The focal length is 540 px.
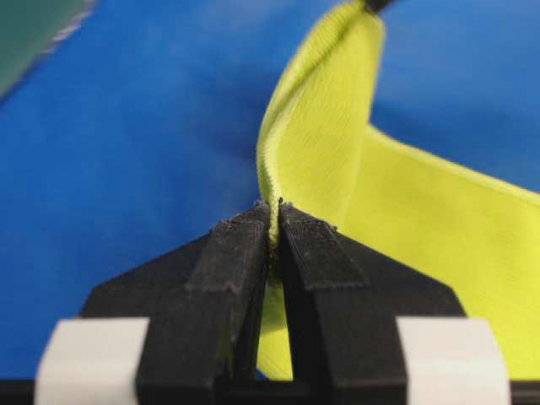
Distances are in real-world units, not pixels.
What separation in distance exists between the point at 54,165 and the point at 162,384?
232mm

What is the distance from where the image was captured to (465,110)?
0.980 feet

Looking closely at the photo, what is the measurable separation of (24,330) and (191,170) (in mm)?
109

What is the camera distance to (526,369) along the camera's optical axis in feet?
0.735

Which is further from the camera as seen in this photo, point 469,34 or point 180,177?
point 469,34

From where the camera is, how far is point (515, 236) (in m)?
0.252

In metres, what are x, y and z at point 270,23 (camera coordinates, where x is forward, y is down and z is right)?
(0.329, -0.108, 0.006)

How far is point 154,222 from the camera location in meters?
0.264

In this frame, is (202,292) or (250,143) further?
(250,143)

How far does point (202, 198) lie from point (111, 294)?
182mm

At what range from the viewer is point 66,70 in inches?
12.20

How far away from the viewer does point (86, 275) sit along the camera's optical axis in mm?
251

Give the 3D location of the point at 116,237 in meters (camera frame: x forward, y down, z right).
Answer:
(0.260, 0.019, -0.070)

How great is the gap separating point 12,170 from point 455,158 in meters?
0.232

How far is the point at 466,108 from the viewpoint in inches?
11.77

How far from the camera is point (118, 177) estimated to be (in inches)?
10.88

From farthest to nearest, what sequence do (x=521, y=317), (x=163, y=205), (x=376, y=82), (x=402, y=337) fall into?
1. (x=376, y=82)
2. (x=163, y=205)
3. (x=521, y=317)
4. (x=402, y=337)

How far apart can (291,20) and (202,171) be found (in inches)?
4.71

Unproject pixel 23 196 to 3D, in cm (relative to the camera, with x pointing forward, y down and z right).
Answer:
(27.0, -0.2, -12.0)

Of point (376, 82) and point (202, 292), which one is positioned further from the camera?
point (376, 82)

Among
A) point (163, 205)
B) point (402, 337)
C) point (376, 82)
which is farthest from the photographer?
point (376, 82)

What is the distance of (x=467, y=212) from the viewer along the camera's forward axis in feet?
0.856
